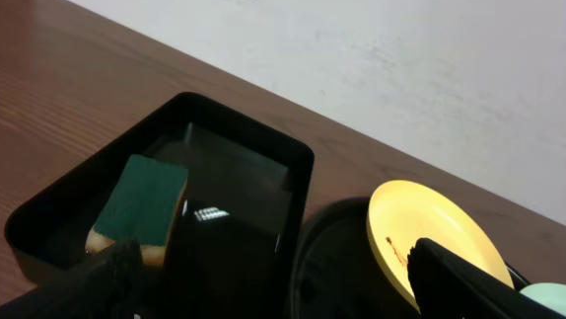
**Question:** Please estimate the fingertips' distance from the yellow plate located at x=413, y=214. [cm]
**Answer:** 37

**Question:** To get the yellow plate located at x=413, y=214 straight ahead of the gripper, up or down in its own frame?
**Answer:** down

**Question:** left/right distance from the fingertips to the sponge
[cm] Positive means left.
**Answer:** 11

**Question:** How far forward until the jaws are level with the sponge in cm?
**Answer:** 12

